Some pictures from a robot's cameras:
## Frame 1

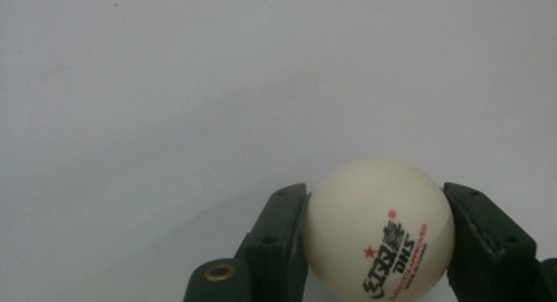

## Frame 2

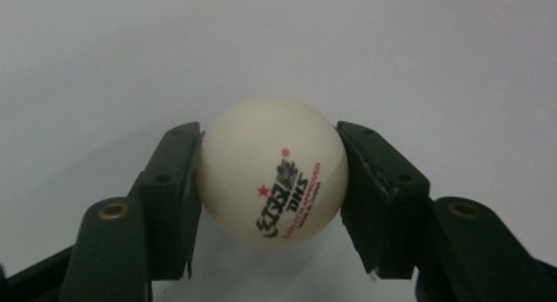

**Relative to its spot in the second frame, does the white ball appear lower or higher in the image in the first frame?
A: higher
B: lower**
B

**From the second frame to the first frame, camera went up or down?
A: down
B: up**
B

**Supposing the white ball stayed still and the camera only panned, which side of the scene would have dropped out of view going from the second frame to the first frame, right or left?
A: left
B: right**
B

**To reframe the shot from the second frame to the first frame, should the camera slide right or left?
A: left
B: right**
A

